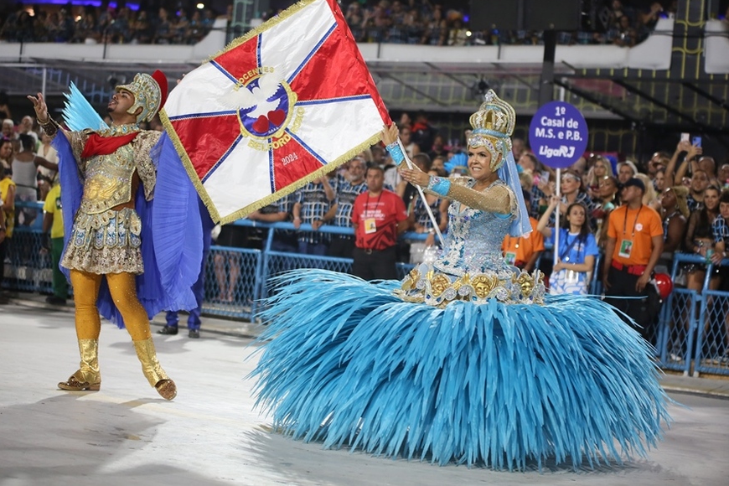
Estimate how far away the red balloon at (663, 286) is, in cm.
960.2
